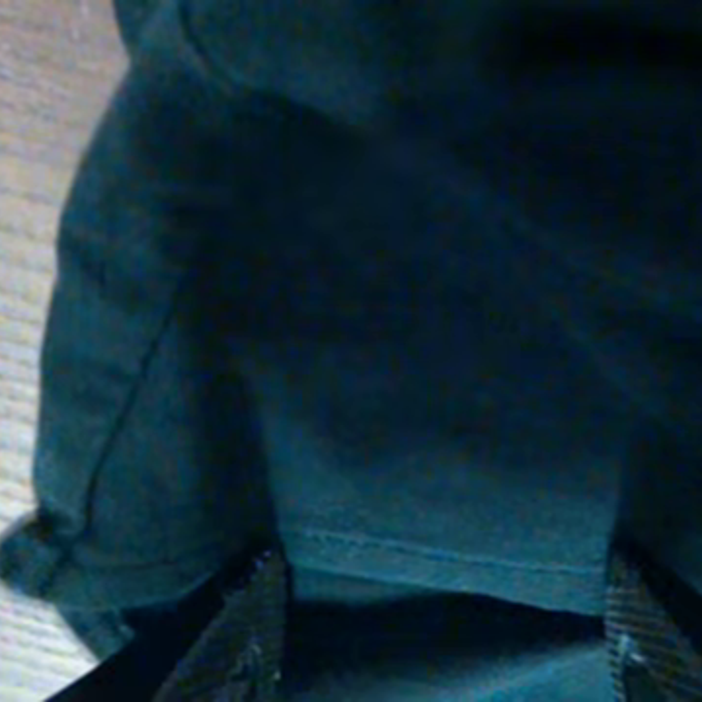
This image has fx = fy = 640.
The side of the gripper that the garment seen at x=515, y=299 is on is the right.
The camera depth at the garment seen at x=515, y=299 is 90 millimetres.
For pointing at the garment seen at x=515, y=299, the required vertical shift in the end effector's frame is up.
